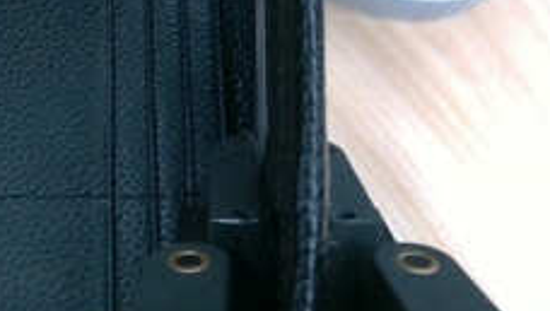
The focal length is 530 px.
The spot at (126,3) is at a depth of 138 millimeters.
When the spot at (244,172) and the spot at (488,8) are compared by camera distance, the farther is the spot at (488,8).
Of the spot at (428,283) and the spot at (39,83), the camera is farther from the spot at (39,83).
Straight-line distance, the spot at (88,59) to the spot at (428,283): 98 millimeters.
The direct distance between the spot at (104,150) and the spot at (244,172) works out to 43 millimeters.
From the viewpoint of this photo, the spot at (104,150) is 120 millimeters away.
